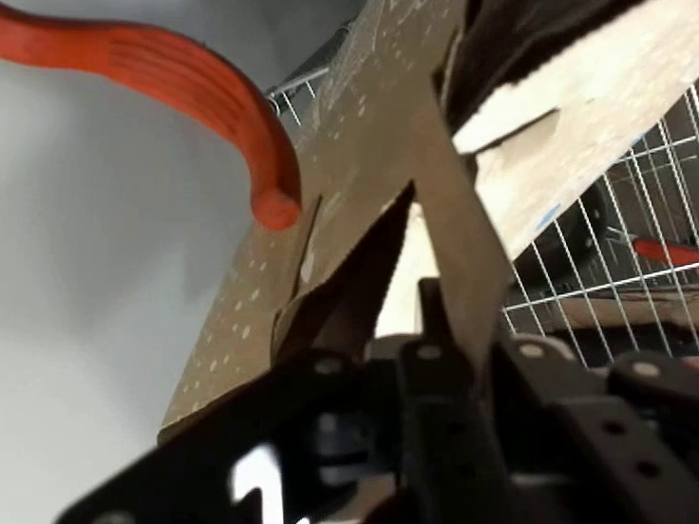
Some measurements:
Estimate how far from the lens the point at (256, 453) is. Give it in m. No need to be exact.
0.10 m

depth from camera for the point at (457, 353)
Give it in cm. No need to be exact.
13 cm

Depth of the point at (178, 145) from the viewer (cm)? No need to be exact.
81 cm

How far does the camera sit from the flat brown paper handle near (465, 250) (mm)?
140 mm

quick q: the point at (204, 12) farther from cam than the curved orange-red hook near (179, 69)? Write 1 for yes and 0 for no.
1

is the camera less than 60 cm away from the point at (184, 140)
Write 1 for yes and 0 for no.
0

